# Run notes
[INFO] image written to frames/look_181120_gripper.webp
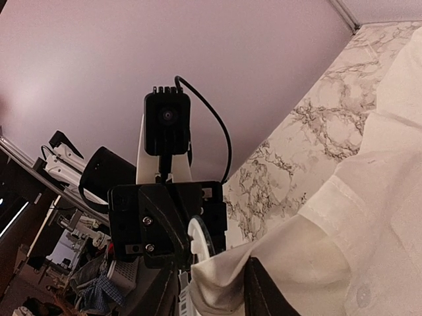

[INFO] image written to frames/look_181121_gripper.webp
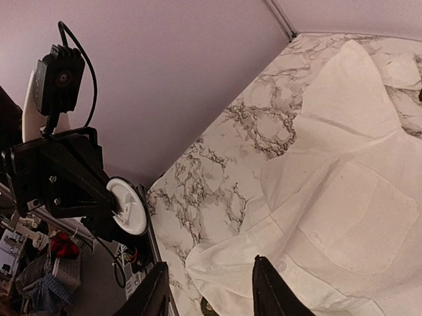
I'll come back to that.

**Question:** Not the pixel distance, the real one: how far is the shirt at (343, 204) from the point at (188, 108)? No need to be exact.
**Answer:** 0.53 m

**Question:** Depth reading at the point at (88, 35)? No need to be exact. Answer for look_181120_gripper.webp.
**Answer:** 0.50 m

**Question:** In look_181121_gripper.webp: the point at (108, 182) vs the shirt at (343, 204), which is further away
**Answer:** the shirt at (343, 204)

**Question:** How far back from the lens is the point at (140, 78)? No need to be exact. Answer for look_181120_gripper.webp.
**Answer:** 0.57 m

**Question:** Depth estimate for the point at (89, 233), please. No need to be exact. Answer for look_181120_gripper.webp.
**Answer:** 1.21 m

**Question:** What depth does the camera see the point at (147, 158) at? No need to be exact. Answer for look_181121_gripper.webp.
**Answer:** 0.68 m

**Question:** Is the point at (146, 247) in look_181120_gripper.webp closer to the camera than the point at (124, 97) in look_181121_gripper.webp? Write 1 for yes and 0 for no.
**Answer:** 1

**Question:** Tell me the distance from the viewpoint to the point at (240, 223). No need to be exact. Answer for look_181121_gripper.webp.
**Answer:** 0.37 m

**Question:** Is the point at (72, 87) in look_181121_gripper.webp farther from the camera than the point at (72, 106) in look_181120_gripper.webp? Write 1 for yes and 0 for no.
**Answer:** 0

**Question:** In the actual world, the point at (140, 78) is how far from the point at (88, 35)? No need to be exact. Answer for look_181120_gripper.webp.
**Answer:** 0.20 m

